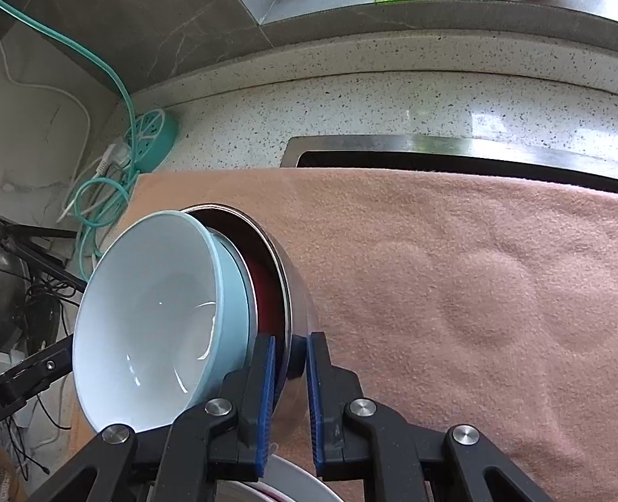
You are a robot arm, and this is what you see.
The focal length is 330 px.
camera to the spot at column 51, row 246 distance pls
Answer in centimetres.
The depth is 43.9 cm.
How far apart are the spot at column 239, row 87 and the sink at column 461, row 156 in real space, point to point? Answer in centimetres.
The distance is about 31.2 cm.
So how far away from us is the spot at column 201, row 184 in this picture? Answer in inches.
13.0 in or so.
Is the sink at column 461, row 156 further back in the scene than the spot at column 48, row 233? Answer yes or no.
No
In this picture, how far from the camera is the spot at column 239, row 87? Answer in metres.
That's 0.418 m.
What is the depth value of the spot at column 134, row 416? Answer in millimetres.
It's roughly 128 mm from the lens.
